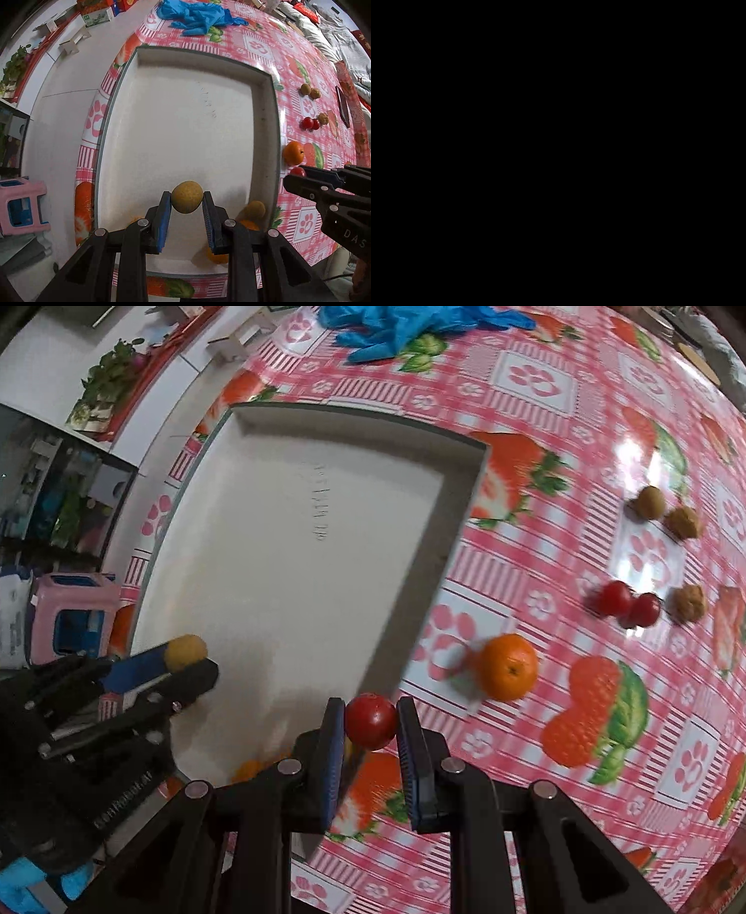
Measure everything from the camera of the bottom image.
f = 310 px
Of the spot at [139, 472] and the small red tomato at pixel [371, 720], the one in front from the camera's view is the small red tomato at pixel [371, 720].
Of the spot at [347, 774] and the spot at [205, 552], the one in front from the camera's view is the spot at [347, 774].
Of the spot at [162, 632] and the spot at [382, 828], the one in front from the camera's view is the spot at [382, 828].
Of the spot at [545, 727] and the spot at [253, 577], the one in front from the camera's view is the spot at [545, 727].
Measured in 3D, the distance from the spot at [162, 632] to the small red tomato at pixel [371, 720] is 224 mm.
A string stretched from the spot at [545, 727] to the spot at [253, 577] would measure 223 mm.
